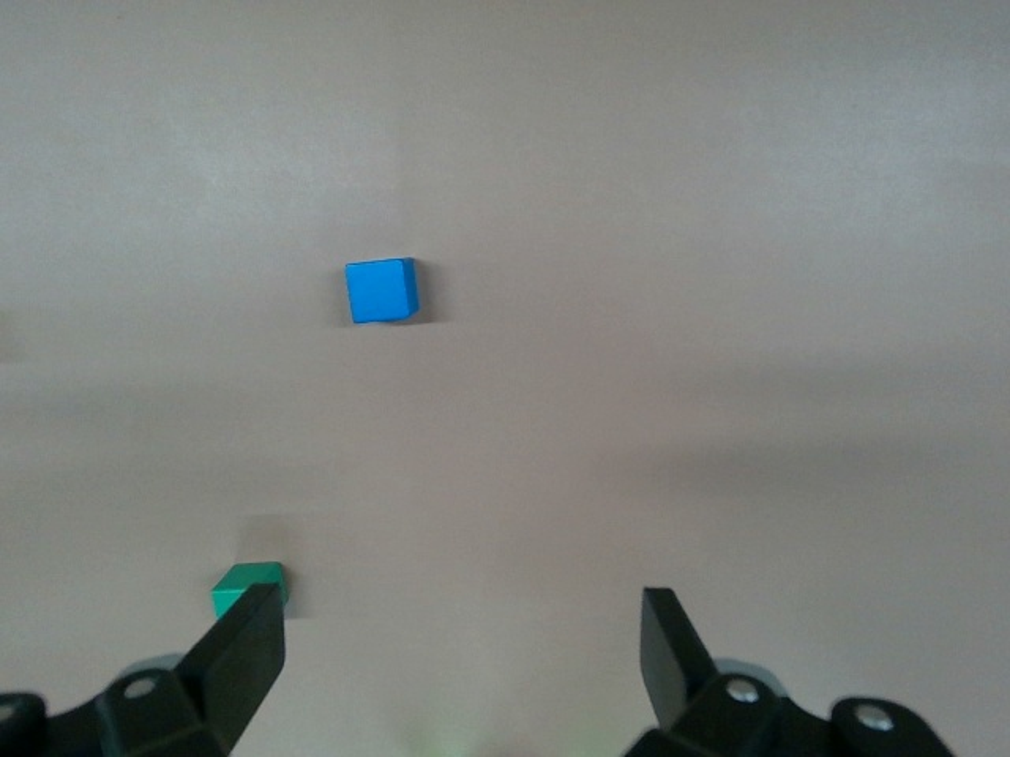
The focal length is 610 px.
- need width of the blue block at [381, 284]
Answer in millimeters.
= 54
